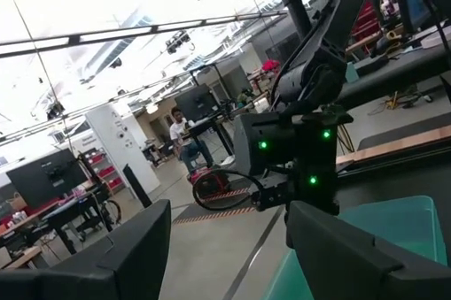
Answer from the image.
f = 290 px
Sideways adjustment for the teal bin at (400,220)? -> Right 26.4 cm
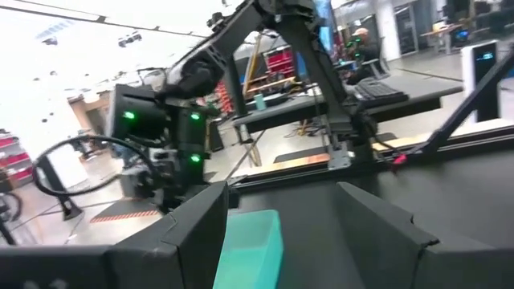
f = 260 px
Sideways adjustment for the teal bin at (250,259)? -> Left 2.5 cm
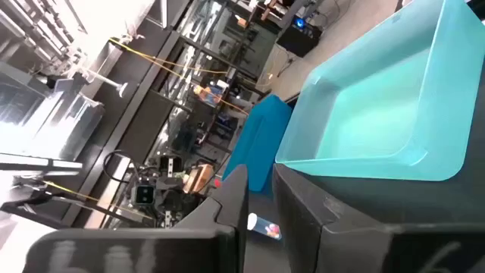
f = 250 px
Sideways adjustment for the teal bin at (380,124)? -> Right 17.0 cm
